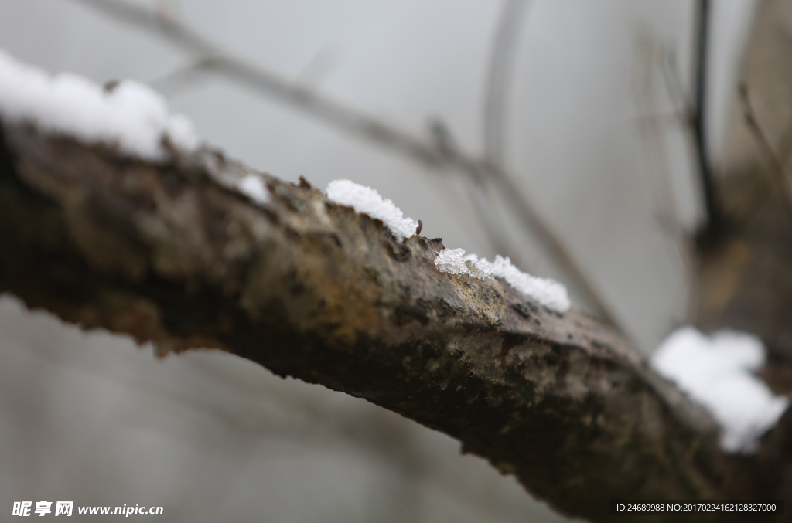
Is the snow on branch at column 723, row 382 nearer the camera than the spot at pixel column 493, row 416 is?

Nope.

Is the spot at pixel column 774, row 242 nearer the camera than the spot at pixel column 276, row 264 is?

Nope.

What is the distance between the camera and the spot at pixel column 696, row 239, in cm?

25.8

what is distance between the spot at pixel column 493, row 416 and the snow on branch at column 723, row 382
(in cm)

12.4

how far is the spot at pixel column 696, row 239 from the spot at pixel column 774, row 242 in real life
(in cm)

3.1

